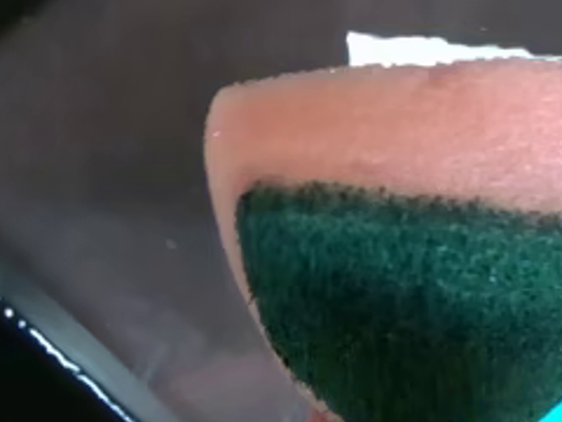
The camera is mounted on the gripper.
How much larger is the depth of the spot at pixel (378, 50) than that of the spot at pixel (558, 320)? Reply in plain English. Along the depth axis, the spot at pixel (378, 50) lies beyond the spot at pixel (558, 320) by 157 mm.
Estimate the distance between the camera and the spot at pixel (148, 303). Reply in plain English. The spot at pixel (148, 303) sits 257 mm from the camera.
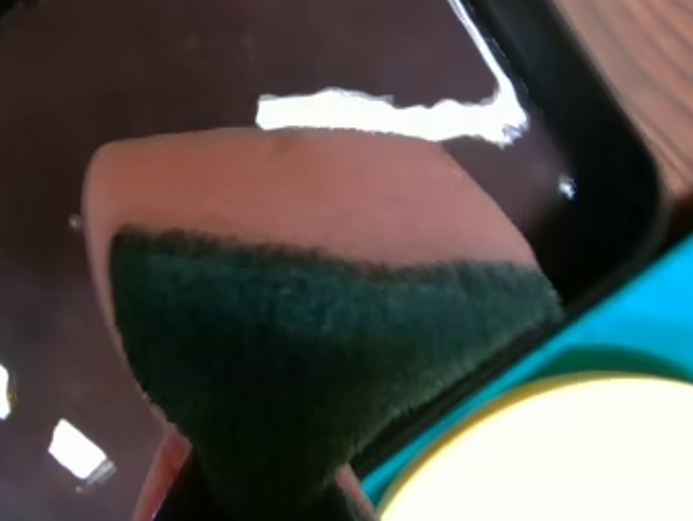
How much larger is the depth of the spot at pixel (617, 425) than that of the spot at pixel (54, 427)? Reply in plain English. Along the depth axis, the spot at pixel (617, 425) lies beyond the spot at pixel (54, 427) by 39 mm.
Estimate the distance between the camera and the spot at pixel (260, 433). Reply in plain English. The spot at pixel (260, 433) sits 69 mm from the camera.
